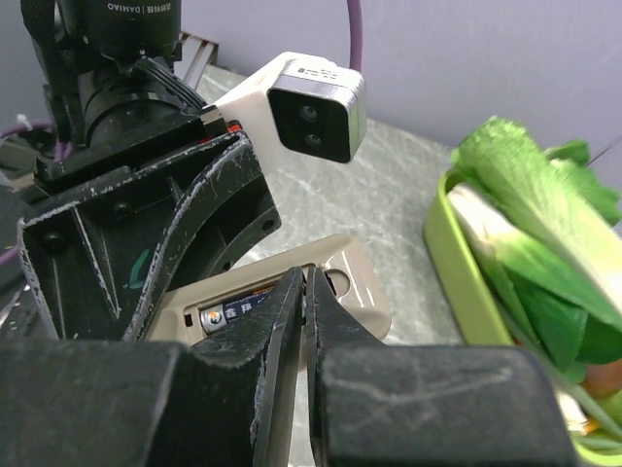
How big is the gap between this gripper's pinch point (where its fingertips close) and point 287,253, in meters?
0.017

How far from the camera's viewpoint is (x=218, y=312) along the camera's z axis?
15.1 centimetres

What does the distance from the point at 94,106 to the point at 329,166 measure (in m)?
0.372

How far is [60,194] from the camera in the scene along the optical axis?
15.2cm

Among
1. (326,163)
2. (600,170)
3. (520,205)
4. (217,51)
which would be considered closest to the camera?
(520,205)

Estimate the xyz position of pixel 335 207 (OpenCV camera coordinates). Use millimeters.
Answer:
(23, -31, 503)

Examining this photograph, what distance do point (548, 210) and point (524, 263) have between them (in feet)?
0.243

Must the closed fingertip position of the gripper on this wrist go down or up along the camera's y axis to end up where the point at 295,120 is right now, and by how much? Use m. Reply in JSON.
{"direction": "up", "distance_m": 0.072}

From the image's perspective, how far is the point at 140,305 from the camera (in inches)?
5.52

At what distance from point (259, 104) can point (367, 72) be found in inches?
19.28

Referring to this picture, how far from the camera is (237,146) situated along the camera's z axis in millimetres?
157

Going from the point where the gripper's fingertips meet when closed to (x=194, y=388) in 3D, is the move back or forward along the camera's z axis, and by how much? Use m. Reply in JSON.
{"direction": "back", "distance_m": 0.105}

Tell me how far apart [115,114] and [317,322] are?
0.158 meters

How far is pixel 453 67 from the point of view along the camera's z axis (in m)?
0.598

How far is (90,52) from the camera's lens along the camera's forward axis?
0.199m

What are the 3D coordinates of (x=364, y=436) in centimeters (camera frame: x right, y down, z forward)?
(0.4, 1.7, 3.1)

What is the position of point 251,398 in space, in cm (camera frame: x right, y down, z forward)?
(-1.2, 3.0, 6.7)

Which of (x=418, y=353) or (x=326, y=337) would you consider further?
(x=326, y=337)

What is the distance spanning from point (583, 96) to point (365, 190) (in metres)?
0.415

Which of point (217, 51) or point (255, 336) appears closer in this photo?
point (255, 336)

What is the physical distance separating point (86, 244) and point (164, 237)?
0.100ft

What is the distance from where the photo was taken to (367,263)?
0.156 metres

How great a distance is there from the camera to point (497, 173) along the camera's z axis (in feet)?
1.372

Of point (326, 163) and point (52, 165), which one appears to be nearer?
point (52, 165)

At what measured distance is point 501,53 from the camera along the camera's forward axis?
0.575 m

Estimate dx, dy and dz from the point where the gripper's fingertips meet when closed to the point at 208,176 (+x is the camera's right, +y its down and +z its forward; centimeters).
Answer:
(-3.9, -4.0, 0.4)

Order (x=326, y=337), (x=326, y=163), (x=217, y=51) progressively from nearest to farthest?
(x=326, y=337), (x=326, y=163), (x=217, y=51)
